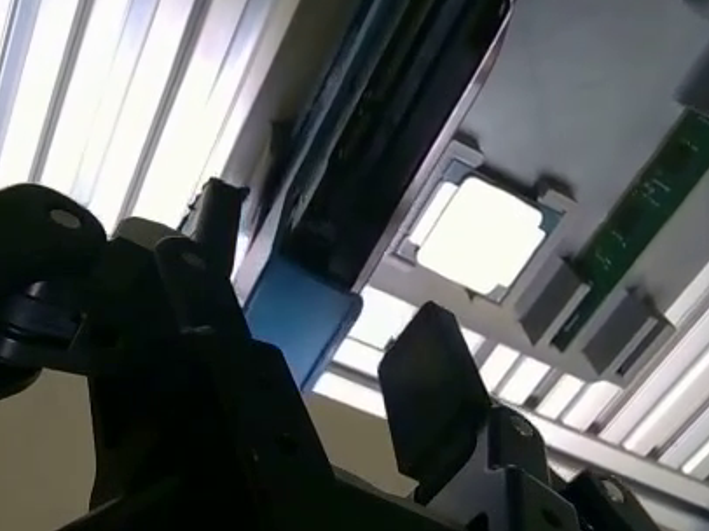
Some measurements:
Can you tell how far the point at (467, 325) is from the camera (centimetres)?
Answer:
31.9cm.
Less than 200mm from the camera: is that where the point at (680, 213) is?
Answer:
No.
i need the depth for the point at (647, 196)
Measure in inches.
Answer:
11.3in.
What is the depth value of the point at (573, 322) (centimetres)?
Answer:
29.6cm.
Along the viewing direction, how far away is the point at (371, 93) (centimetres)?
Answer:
13.0cm.
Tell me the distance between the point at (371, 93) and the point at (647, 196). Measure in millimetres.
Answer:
194mm.
